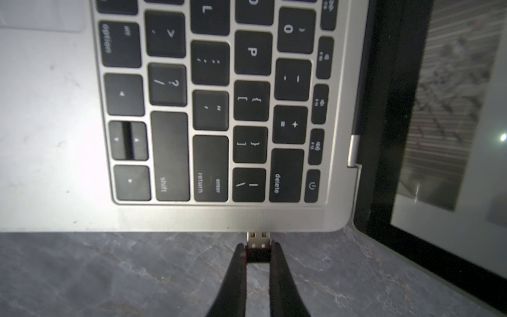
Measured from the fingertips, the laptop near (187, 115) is 7.5 cm away.
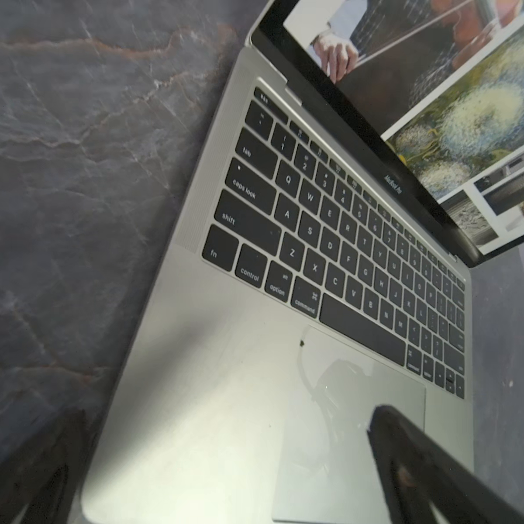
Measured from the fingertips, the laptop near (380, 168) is 20.6 cm away.
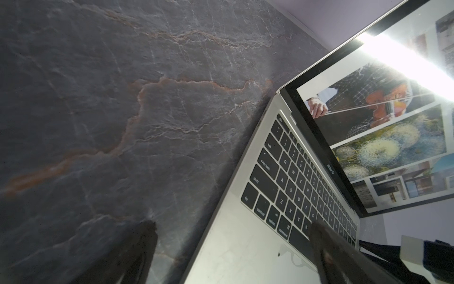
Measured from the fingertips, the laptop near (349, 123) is 19.3 cm away.
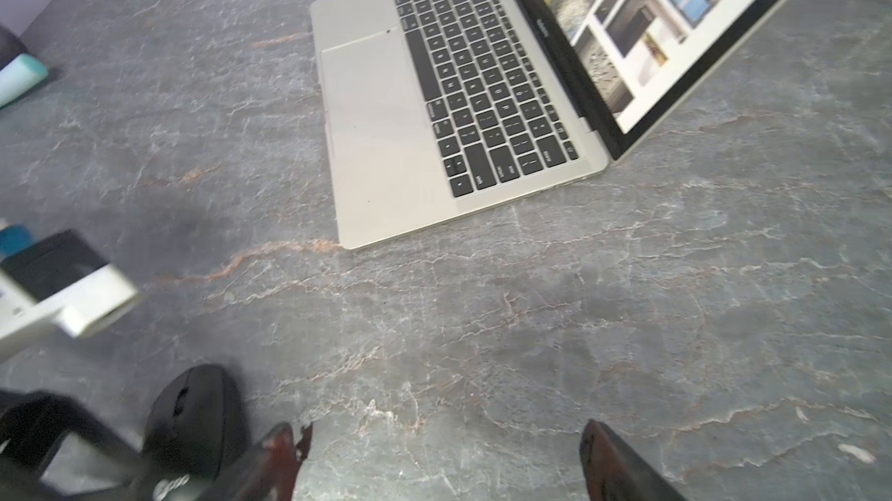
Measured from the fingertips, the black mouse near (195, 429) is 19.2 cm away.
